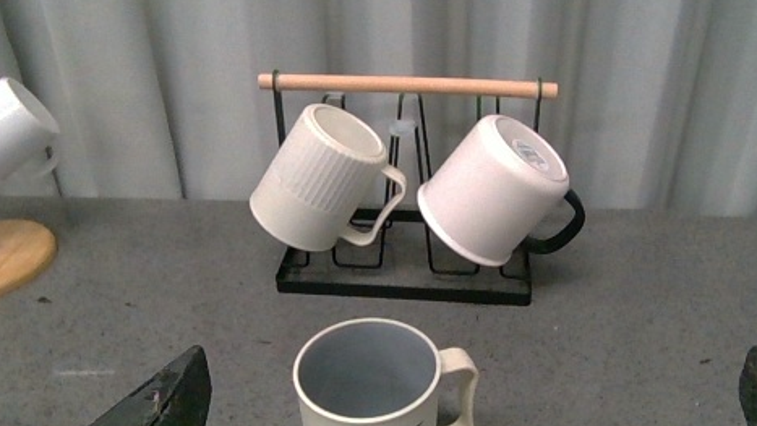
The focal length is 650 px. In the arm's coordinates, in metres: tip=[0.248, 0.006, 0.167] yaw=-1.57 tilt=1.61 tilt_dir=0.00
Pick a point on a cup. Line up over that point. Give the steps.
Cup: at (373, 420)
Going straight down, the gripper lands: below the picture
Offset right in the picture ≈ -0.033 m
Offset up in the picture ≈ 0.169 m
Picture right, in the arm's axes = (cos(yaw), sin(yaw)) = (cos(-1.57), sin(-1.57)) = (0.001, -1.000)
Picture up, in the arm's axes = (-sin(yaw), cos(yaw)) = (1.000, 0.001)
Move = offset right × picture right + offset up × picture up = -0.033 × (0.001, -1.000) + 0.169 × (1.000, 0.001) = (0.169, 0.033) m
Target = tip + move = (0.248, 0.006) + (0.169, 0.033) = (0.417, 0.039) m
Length of the move = √(0.169² + 0.033²) = 0.172 m
Lined up to begin with (within 0.02 m)? 0.172 ≥ 0.02, so no
